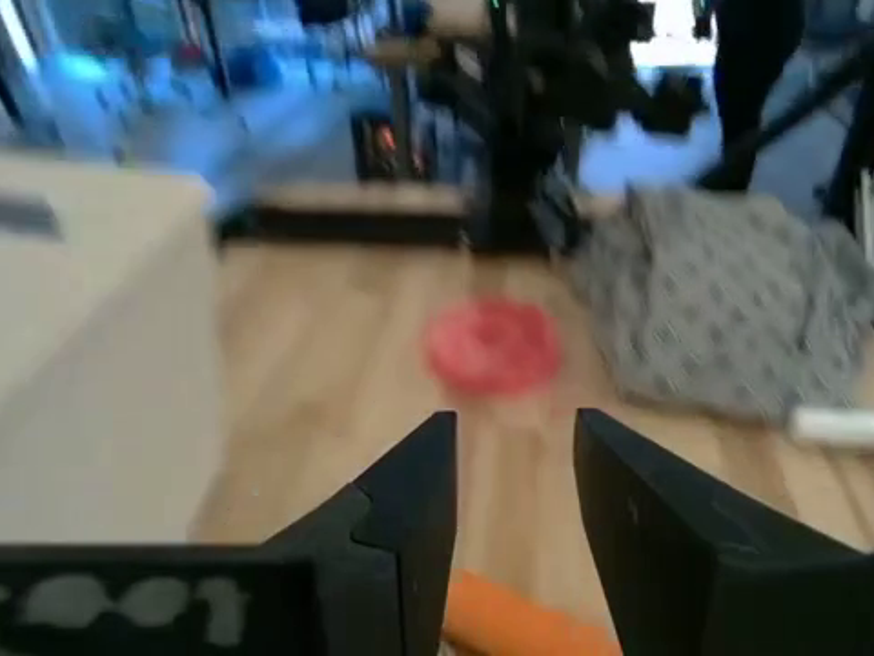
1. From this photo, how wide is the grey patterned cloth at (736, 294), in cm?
roughly 28.0 centimetres
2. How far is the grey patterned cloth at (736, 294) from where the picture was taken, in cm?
roughly 48.9 centimetres
